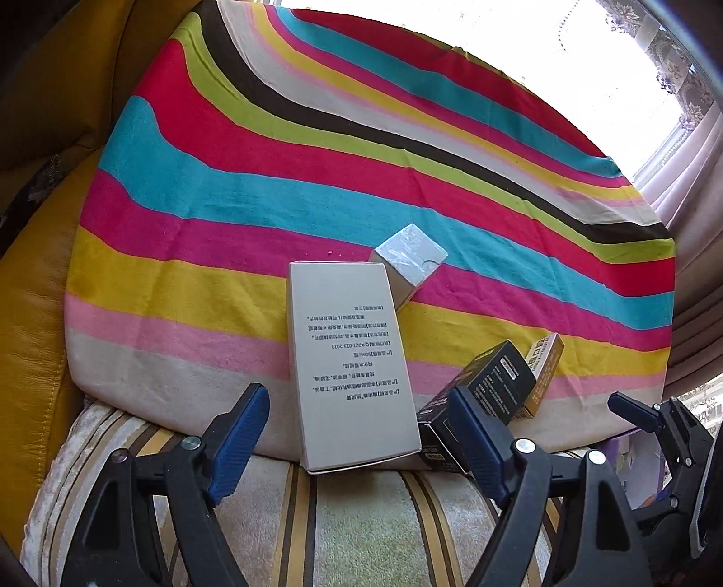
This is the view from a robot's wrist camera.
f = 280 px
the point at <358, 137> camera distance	27.7 centimeters
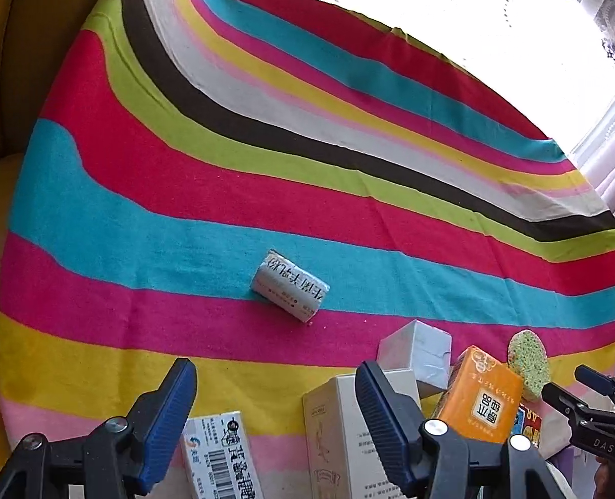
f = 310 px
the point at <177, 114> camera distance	24.3 centimeters
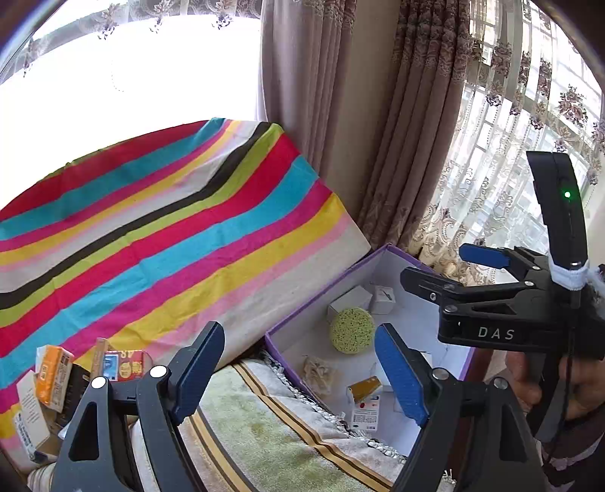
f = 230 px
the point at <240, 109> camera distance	65.2 centimeters
